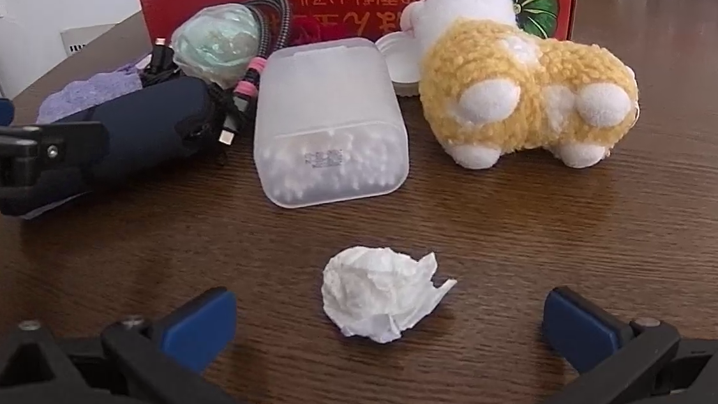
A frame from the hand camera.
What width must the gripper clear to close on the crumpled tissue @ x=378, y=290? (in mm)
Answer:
41 millimetres
